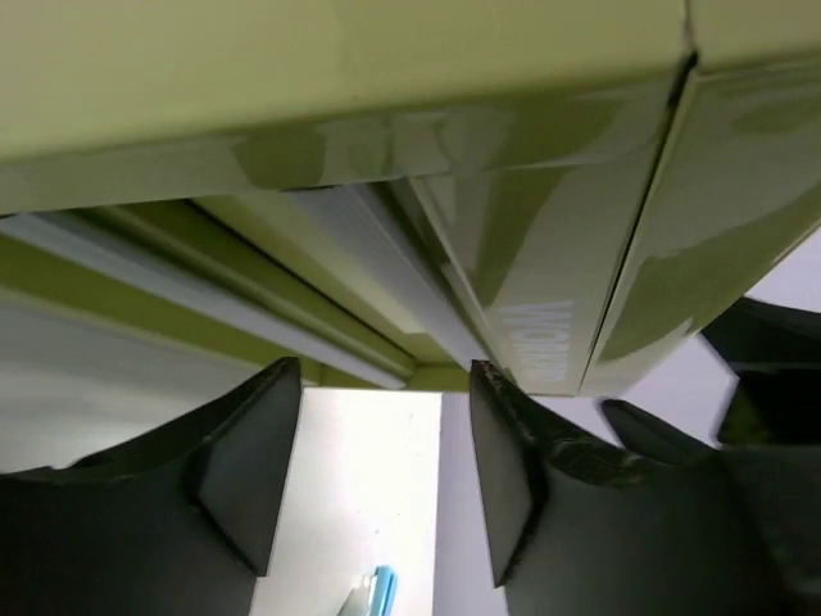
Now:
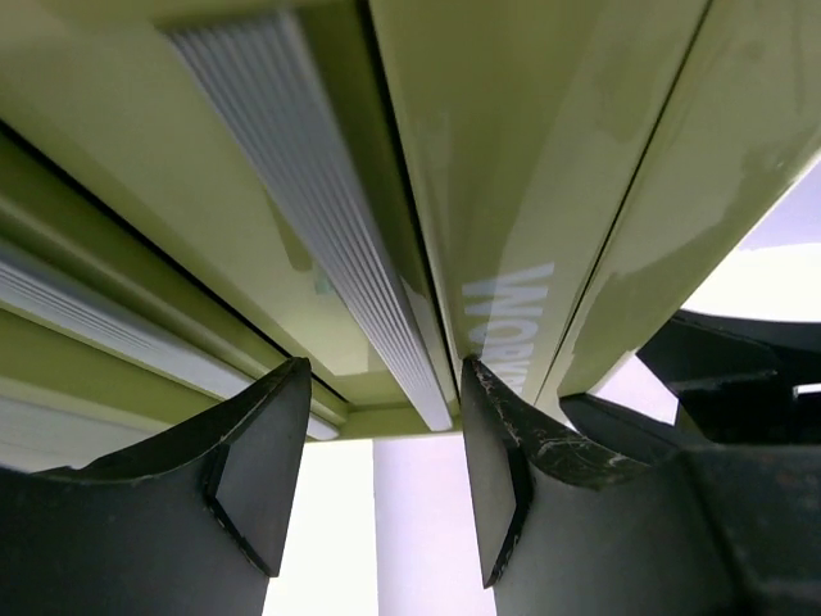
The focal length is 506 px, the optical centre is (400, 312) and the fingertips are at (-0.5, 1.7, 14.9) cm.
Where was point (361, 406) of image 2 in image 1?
[427, 362]
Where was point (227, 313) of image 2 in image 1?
[301, 285]
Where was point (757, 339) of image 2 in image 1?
[814, 334]
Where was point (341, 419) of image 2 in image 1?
[408, 372]
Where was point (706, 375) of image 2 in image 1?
[761, 363]
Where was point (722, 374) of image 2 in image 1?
[780, 360]
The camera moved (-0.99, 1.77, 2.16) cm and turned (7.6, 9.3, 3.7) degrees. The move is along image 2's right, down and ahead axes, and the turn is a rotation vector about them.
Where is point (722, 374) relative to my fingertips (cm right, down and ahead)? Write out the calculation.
Same point in image 1: (780, 360)
Lens distortion: small
With the camera's turn undone = (780, 360) rotated by (-7.6, -9.3, -3.7) degrees = (674, 400)
Disparity in x = 674 − 722 = -48 px
Pixels from centre = 674 − 400 = 274 px
Depth = (focal length × move right − pixels from centre × move ahead) / disparity = (506 × (-0.99) − 274 × 2.16) / (-48) = (-500.94 − 591.84) / (-48) = -1092.78 / (-48) = 22.8 cm
Right of the camera ≈ 14.8 cm
Down from the camera ≈ 2.8 cm
Offset = (right, down, depth) − fingertips = (14.8, 2.8, 22.8) − (-0.5, 1.7, 14.9) = (15.3, 1.1, 7.9) cm
Would closing now pinch that exact spot? no
